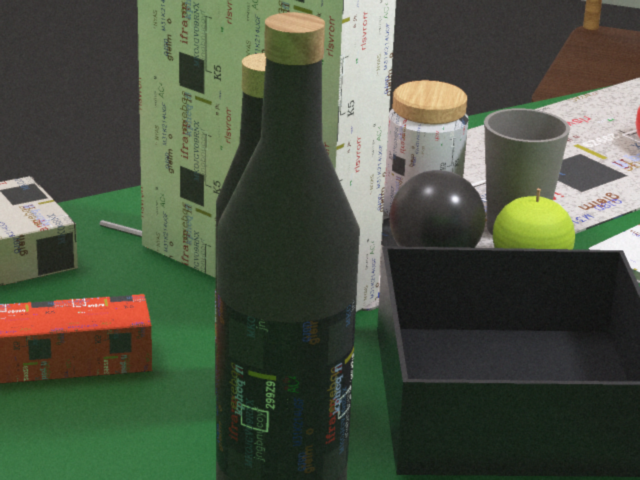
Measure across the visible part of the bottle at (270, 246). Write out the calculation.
True size: about 7.4 cm
Endpoints: (217, 246), (358, 247)
Size in pixels = sqrt((358 - 217)^2 + (247 - 246)^2) = 141 px
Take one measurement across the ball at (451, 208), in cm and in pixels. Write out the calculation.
True size: about 6.9 cm
Endpoints: (391, 207), (484, 209)
Size in pixels = sqrt((484 - 391)^2 + (209 - 207)^2) = 93 px
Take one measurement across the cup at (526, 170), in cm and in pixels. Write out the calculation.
True size: about 5.7 cm
Endpoints: (485, 172), (559, 170)
Size in pixels = sqrt((559 - 485)^2 + (172 - 170)^2) = 74 px
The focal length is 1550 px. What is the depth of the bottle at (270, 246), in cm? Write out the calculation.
Depth = focal length * true size / size in pixels = 1550 * 7.4 / 141 = 81.3 cm
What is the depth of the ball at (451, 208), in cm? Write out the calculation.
Depth = focal length * true size / size in pixels = 1550 * 6.9 / 93 = 115.0 cm
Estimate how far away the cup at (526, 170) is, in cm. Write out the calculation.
Depth = focal length * true size / size in pixels = 1550 * 5.7 / 74 = 119.4 cm
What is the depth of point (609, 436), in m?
0.939
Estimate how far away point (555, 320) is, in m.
1.099
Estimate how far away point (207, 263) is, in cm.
115.5
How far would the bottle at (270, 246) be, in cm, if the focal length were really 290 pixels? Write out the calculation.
Depth = focal length * true size / size in pixels = 290 * 7.4 / 141 = 15.2 cm
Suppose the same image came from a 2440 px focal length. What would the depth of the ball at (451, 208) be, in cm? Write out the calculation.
Depth = focal length * true size / size in pixels = 2440 * 6.9 / 93 = 181.0 cm
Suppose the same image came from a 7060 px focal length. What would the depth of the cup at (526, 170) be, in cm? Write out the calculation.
Depth = focal length * true size / size in pixels = 7060 * 5.7 / 74 = 543.8 cm
